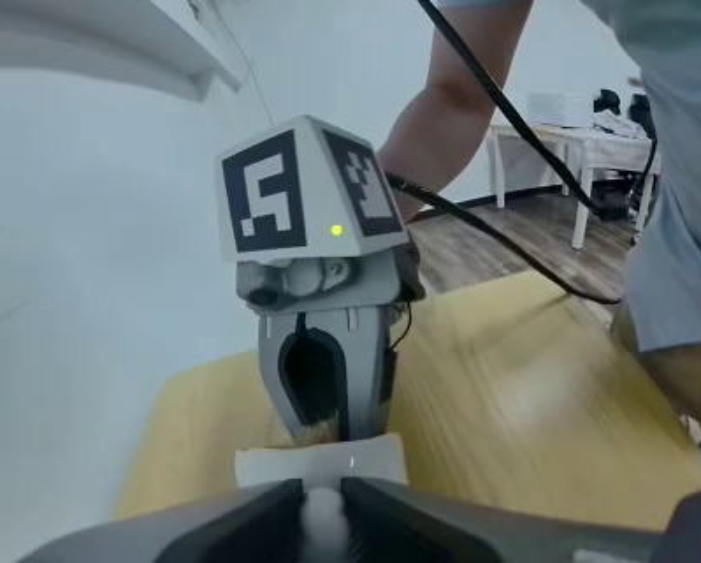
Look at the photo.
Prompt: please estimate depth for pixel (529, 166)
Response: 223.2 centimetres

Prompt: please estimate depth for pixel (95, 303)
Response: 27.9 centimetres

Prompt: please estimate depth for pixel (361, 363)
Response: 13.6 centimetres

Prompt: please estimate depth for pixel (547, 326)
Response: 27.3 centimetres

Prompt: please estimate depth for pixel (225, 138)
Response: 123.5 centimetres

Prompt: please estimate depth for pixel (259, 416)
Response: 25.8 centimetres

